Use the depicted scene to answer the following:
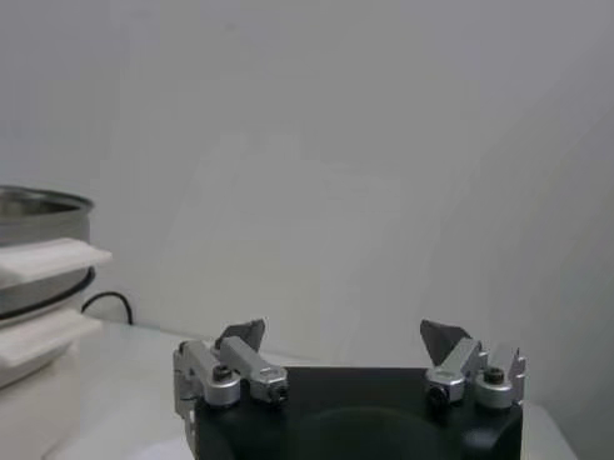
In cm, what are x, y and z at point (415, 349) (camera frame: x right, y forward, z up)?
(15.4, 57.0, -16.8)

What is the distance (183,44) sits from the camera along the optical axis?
60.5 centimetres

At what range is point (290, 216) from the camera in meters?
0.592

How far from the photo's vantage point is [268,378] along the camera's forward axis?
14.6 centimetres

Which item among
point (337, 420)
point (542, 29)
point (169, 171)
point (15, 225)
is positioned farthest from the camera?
point (169, 171)

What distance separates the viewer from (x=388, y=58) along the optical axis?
1.736ft

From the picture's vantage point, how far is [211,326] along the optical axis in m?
0.644

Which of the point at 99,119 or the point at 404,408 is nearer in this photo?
the point at 404,408

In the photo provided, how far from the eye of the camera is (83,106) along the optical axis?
0.656 m

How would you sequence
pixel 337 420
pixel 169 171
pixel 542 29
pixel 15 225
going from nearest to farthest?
pixel 337 420, pixel 15 225, pixel 542 29, pixel 169 171

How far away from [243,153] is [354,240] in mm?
205

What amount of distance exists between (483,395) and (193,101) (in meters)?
0.576

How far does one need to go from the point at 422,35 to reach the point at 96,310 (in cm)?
64.9

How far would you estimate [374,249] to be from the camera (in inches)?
22.26

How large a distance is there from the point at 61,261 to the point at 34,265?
0.021m

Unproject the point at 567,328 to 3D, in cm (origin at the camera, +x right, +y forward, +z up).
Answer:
(34.1, 51.8, -12.9)

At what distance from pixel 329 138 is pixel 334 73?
86 mm

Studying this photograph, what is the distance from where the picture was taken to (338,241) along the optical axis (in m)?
0.577

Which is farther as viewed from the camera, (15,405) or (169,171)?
(169,171)

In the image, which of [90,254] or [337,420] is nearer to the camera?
[337,420]

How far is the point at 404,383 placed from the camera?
0.511ft

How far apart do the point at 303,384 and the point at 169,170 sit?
0.542 metres

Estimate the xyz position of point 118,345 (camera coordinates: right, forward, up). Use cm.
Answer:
(-27.2, 60.0, -16.7)
